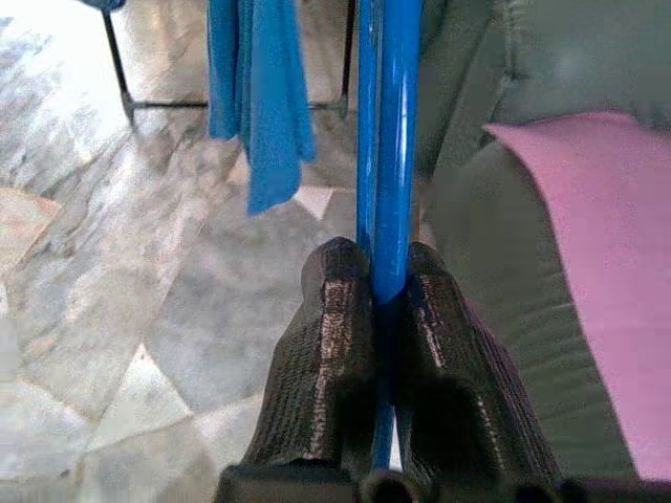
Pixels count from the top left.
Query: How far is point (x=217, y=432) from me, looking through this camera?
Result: 72.0 centimetres
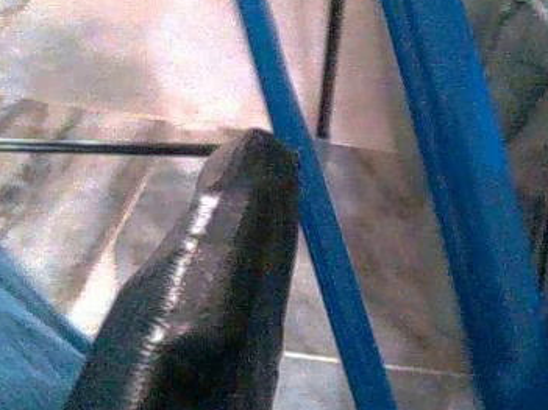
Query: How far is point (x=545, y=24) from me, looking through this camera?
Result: 36.8 centimetres
